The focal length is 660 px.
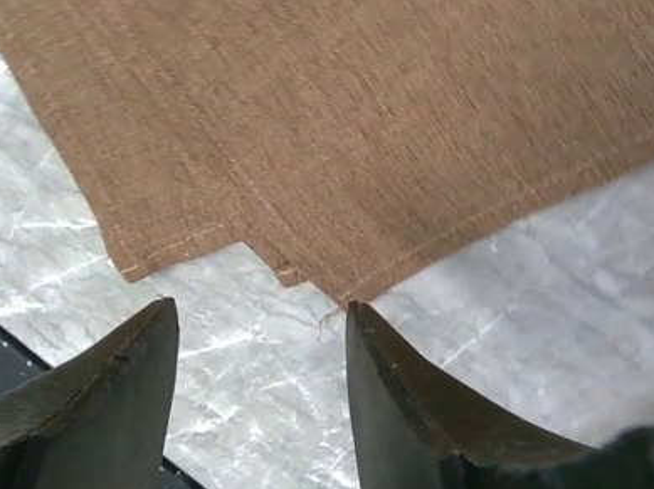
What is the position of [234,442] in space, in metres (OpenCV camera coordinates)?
(-0.040, 0.085, 0.282)

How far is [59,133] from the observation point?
22.5 cm

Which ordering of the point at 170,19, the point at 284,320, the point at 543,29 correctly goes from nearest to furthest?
the point at 543,29, the point at 170,19, the point at 284,320

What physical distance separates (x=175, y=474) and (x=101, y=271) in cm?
10.7

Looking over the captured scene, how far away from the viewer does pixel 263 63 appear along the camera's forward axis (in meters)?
0.20

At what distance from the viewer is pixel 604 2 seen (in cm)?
17.2

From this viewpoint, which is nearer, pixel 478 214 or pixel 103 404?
pixel 103 404

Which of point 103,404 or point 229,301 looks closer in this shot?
point 103,404

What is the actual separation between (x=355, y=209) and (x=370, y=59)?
0.156ft

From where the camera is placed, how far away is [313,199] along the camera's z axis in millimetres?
215

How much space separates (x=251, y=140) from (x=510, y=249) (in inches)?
3.52

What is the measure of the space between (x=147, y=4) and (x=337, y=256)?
100mm

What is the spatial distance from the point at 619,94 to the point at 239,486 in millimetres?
221

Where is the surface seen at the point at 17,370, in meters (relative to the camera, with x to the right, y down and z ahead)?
(-0.140, 0.057, 0.290)

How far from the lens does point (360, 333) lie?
124mm

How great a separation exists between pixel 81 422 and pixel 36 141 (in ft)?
0.59

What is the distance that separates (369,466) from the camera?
0.11 metres

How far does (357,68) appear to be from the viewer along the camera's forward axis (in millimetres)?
193

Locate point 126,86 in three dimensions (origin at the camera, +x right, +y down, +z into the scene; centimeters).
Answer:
(-6.6, -5.2, 21.2)

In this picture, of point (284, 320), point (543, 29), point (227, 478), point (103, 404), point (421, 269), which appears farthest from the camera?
point (227, 478)

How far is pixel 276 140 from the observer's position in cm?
20.9

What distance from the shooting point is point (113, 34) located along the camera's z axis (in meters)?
0.20

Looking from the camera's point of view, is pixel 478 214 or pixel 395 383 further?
pixel 478 214
